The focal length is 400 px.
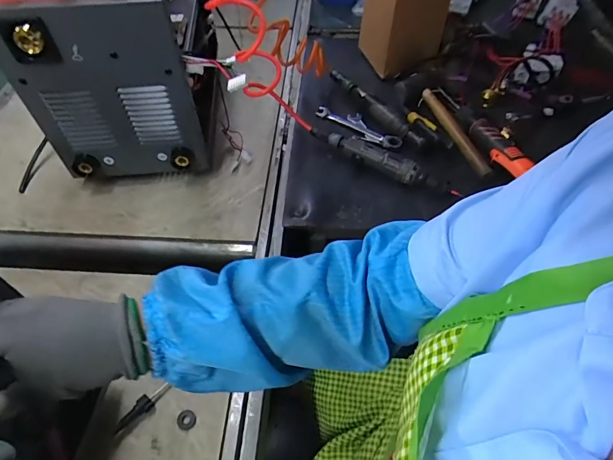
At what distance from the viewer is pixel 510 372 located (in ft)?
0.725

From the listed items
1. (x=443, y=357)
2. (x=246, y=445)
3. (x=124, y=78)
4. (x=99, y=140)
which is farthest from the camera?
(x=99, y=140)

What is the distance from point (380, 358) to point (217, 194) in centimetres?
46.3

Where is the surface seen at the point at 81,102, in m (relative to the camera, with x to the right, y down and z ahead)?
(-0.332, -0.189, 0.595)

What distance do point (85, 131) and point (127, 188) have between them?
0.127 m

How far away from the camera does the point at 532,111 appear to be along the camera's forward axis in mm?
814

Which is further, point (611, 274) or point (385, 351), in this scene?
point (385, 351)

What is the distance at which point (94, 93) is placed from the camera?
23.00 inches

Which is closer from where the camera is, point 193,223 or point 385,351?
point 385,351

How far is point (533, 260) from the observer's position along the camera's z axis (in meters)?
0.248

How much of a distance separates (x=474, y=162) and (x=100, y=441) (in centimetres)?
67.4

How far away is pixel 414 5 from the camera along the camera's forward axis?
2.694ft

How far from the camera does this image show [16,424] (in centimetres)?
43.4

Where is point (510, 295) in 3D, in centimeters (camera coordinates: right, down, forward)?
(12.8, 4.1, 25.2)

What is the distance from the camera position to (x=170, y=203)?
0.703 metres

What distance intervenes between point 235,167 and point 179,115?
0.509 ft

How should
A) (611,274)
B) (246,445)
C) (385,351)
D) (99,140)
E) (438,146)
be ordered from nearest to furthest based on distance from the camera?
(611,274) → (385,351) → (246,445) → (99,140) → (438,146)

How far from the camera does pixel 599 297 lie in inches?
7.15

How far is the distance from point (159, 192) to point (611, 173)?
0.663 m

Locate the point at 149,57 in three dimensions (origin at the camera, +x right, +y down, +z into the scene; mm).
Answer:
(-215, -235, 550)

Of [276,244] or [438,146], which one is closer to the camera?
[276,244]

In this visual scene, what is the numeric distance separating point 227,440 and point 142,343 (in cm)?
24.5

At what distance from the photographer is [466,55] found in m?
0.898
